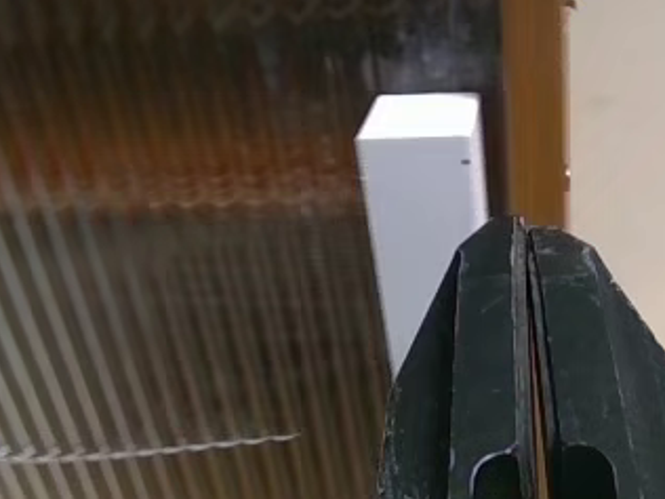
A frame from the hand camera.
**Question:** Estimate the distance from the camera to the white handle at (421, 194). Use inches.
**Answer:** 5

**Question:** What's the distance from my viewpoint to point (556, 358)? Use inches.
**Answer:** 3

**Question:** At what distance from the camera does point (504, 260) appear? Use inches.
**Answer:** 4

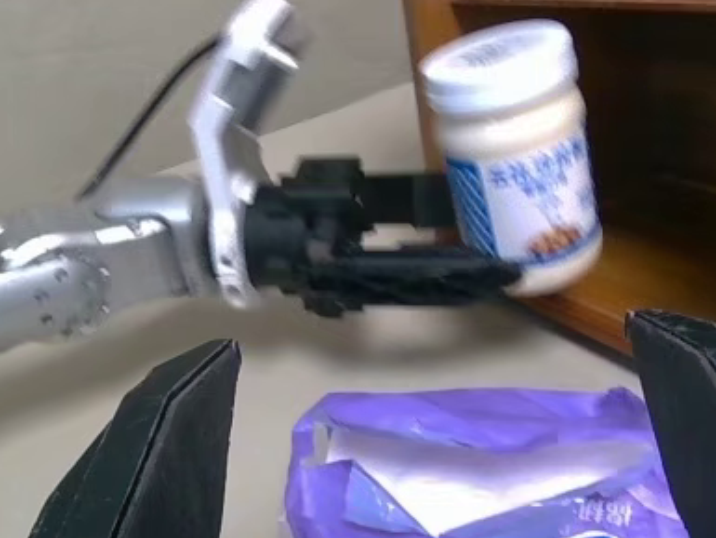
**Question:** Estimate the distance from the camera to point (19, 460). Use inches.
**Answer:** 13

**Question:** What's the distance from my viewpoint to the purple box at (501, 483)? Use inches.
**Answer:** 8

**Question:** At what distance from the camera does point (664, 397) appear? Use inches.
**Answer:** 4

